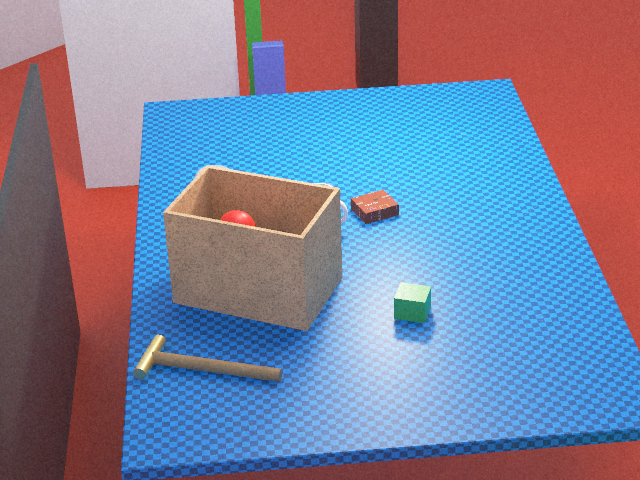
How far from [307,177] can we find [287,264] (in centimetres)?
62.3

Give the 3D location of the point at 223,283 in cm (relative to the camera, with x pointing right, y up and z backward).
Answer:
(-19.4, -8.8, -266.9)

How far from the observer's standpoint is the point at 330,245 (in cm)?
269.5

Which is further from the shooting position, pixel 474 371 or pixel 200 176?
pixel 200 176

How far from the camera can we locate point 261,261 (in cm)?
260.2

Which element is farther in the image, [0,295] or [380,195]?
[380,195]

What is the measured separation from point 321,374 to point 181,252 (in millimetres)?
389

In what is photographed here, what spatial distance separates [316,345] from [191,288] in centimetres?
29.4

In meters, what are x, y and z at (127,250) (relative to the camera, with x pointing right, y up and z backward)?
(-0.625, -0.034, -4.301)

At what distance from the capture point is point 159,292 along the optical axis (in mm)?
2782

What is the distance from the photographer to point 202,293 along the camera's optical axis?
8.872 feet

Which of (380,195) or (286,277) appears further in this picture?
(380,195)

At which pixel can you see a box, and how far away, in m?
(374, 206), 2.991 m

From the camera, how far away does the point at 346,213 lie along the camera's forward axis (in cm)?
292.5

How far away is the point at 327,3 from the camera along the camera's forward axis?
235.75 inches

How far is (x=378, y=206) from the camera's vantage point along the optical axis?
2991 millimetres

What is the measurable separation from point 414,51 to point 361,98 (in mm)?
2071

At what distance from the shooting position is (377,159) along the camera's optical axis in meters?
3.234
